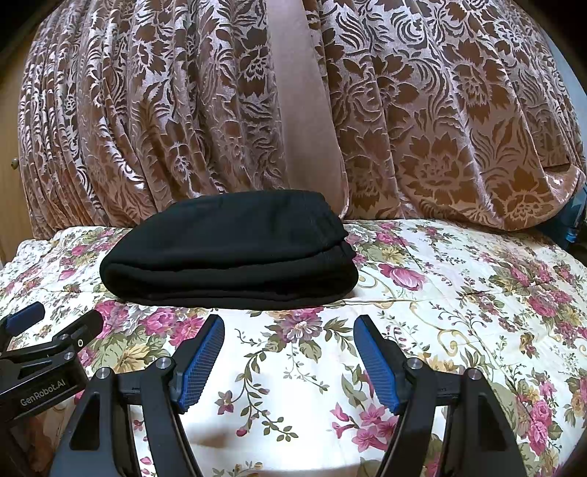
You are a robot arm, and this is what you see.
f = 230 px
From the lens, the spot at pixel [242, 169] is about 40.3 cm away.
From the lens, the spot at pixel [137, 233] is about 24.5 cm away.
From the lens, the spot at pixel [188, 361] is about 7.4 cm away.
